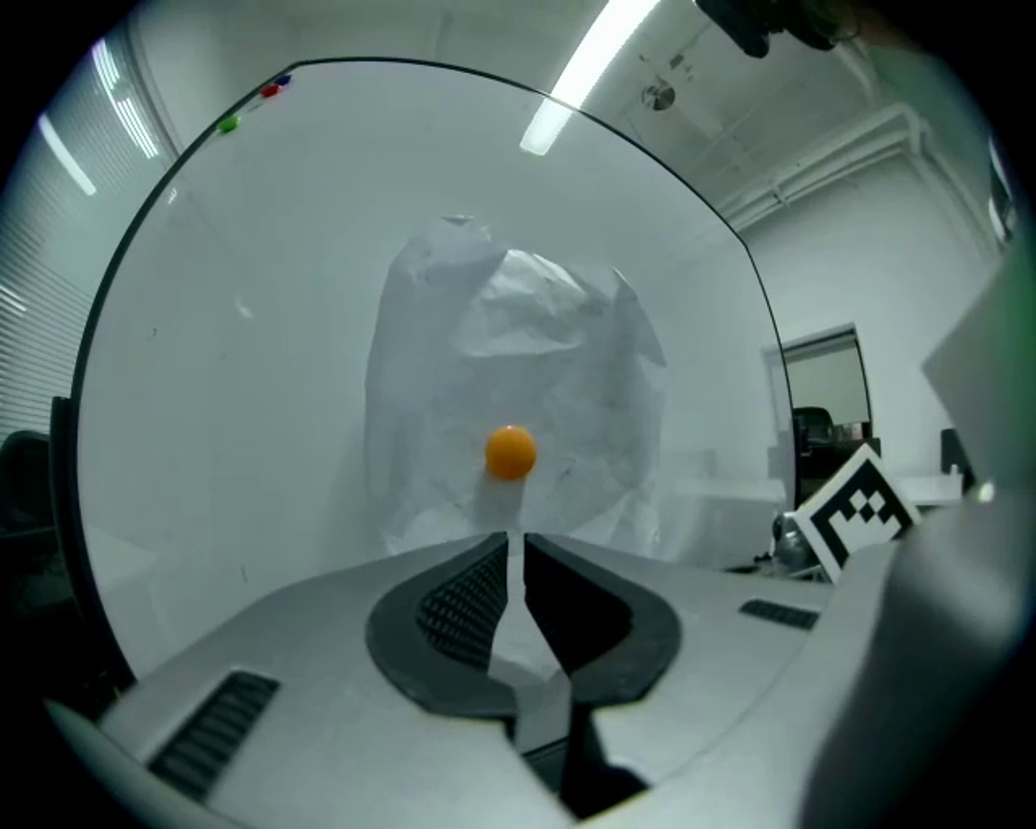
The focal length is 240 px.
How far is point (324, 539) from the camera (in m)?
0.096
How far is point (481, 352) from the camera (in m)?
0.133
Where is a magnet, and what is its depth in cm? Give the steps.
Location: (510, 454)
Endpoints: (510, 426), (510, 481)
Size in pixels = 481 - 426 = 55 px
True size: about 3.1 cm
Distance from the camera = focal length * true size / size in pixels = 240 * 3.1 / 55 = 13.5 cm
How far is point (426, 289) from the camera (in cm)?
12.2
